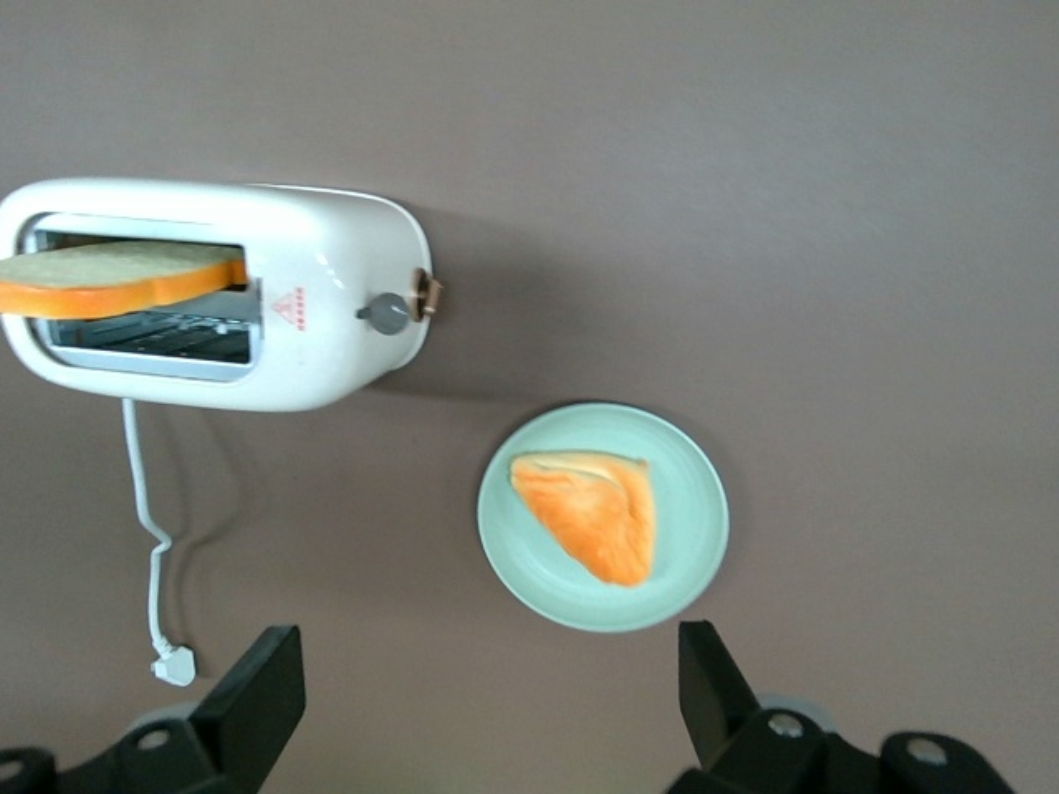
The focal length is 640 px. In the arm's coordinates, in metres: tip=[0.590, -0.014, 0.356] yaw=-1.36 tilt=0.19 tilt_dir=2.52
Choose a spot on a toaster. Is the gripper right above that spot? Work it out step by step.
Toaster: at (336, 301)
Spot straight below the gripper: (590, 351)
Error right in the image: about -0.128 m
Error up in the image: about 0.055 m
Image right, in the arm's axes = (cos(yaw), sin(yaw)) = (cos(-1.36), sin(-1.36)) = (0.209, -0.978)
Image up, in the arm's axes = (-sin(yaw), cos(yaw)) = (0.978, 0.209)
Move = error right * image right + error up * image up = -0.128 * (0.209, -0.978) + 0.055 * (0.978, 0.209) = (0.027, 0.137) m
New position = tip + move = (0.590, -0.014) + (0.027, 0.137) = (0.617, 0.123) m
Length of the move = sqrt(0.027^2 + 0.137^2) = 0.140 m
Lined up (within 0.02 m)? 0.140 >= 0.02, so no
